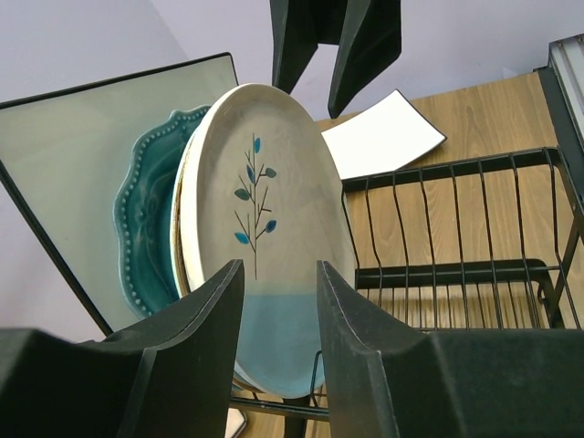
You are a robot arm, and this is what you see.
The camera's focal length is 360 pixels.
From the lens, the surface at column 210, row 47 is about 0.83 metres away.
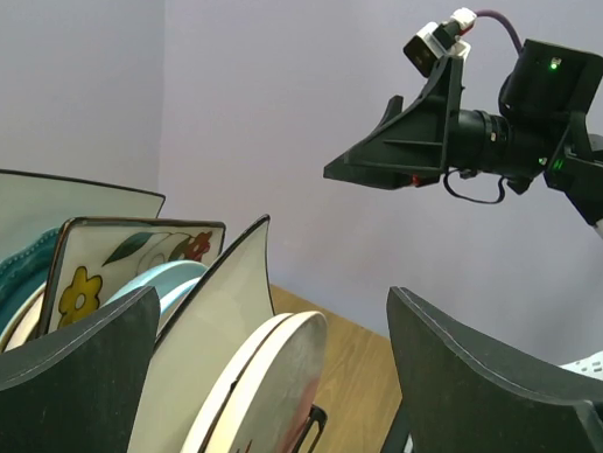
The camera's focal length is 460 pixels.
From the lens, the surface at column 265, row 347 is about 0.29 metres away.
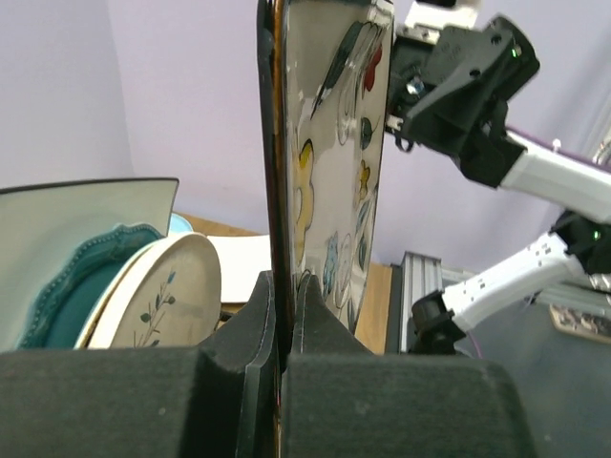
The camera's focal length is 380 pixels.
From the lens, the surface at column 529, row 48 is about 0.35 metres away.
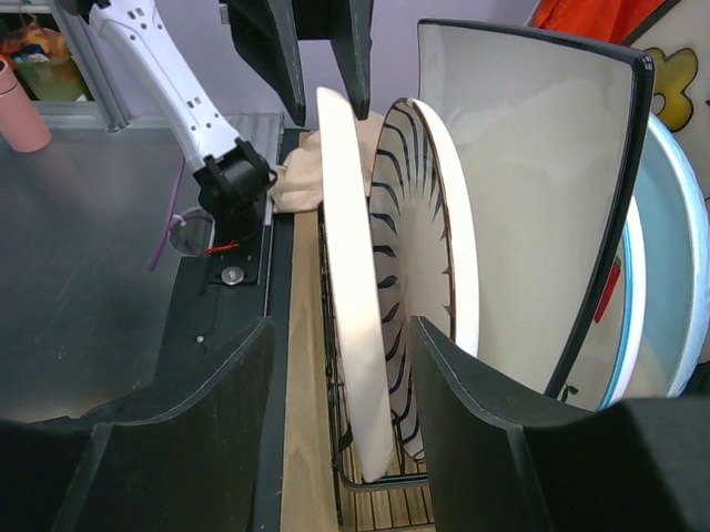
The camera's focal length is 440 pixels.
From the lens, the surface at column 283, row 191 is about 0.70 metres away.
